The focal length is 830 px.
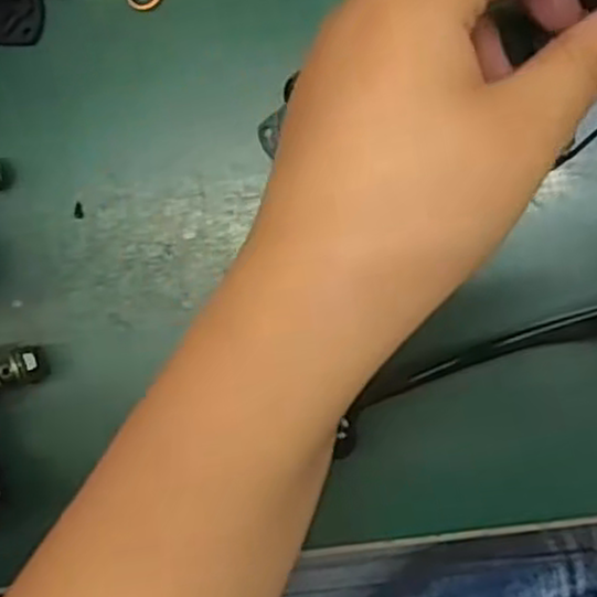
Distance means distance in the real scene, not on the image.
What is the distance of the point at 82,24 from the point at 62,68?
0.068ft

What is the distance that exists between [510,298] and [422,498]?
22.1 cm

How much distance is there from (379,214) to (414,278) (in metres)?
0.019

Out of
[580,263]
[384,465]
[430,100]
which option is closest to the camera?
[430,100]

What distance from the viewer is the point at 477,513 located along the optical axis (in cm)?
50.6

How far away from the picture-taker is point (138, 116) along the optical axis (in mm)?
341

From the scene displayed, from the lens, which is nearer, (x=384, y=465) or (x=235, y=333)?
(x=235, y=333)

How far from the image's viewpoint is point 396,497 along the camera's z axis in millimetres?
507

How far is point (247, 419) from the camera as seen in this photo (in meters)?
0.213

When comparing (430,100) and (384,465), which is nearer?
(430,100)

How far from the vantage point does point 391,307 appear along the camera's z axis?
8.13 inches

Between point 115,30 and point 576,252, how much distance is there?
20.6 centimetres

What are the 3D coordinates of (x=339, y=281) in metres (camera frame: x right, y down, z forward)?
(0.010, -0.004, 0.201)

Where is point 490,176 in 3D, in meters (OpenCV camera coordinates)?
(0.046, -0.030, 0.199)

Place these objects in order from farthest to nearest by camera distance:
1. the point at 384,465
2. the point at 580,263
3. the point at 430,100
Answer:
the point at 384,465, the point at 580,263, the point at 430,100

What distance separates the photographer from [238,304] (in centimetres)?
21.4

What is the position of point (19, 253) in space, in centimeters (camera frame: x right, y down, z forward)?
(-11.6, -1.9, 33.7)

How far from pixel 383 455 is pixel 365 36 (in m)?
0.341

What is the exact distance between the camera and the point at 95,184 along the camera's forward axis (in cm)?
33.7

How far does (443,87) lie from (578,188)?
13.6 cm

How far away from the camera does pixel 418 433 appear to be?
508mm

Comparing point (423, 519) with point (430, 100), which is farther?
point (423, 519)

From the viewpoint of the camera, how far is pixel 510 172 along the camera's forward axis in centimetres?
20.2
